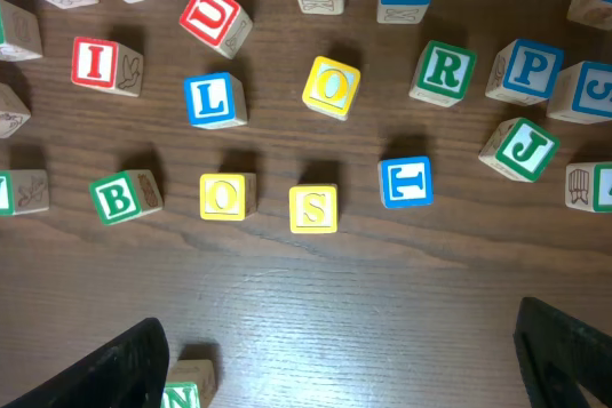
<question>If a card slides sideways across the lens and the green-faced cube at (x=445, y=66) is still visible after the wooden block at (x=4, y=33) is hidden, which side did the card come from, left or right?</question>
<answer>Left</answer>
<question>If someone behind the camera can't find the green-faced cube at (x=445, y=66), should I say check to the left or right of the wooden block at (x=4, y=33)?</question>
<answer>Right</answer>
